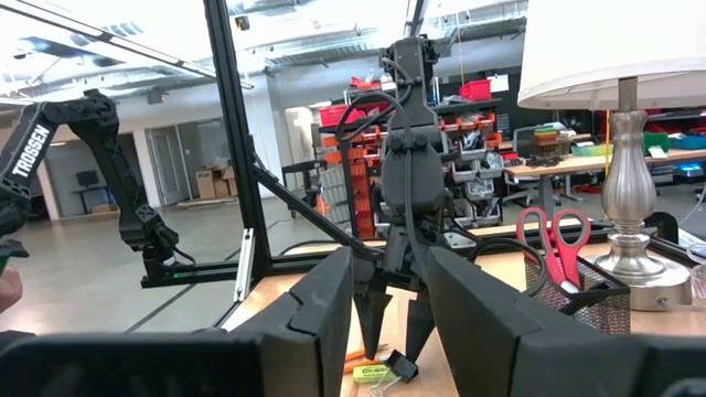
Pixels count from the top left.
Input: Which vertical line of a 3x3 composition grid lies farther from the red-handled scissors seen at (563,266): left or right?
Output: left
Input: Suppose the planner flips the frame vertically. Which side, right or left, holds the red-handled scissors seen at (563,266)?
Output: right
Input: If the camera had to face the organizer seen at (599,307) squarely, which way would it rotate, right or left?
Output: right
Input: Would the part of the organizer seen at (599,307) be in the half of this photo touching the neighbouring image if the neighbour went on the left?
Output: no
